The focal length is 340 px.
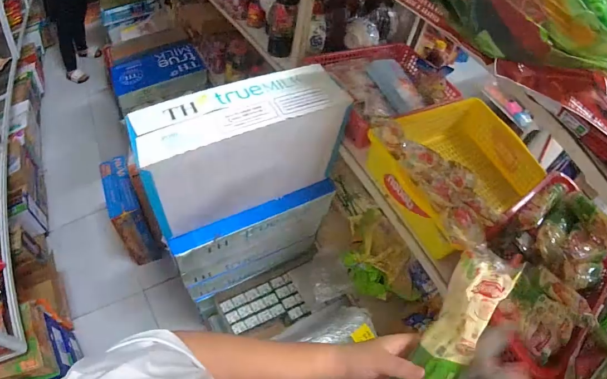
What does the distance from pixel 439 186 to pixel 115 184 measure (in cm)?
112.6

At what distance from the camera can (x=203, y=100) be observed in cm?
57.7

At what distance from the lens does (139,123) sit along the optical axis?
1.716 feet

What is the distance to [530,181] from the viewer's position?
747 millimetres

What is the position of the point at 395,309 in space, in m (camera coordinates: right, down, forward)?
(0.272, 0.351, 0.934)

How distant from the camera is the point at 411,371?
28.8 cm

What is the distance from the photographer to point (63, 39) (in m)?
2.008

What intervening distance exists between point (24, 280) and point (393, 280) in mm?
1225

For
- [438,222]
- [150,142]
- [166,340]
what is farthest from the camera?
[438,222]

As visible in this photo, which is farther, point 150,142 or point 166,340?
point 150,142

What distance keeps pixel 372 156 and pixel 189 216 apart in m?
0.383

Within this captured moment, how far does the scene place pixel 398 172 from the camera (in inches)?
24.18

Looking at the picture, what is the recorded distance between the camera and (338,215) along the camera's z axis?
40.62 inches

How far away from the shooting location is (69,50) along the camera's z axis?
6.766 feet

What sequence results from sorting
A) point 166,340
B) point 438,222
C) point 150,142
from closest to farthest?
point 166,340, point 150,142, point 438,222

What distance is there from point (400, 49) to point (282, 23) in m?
0.371

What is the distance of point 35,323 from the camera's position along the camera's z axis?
821 millimetres

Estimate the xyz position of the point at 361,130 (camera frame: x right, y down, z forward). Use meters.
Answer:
(0.122, -0.126, 0.714)

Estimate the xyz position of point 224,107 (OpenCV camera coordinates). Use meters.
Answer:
(-0.136, -0.142, 0.571)

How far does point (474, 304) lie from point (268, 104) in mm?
458

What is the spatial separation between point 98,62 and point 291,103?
246.7 centimetres
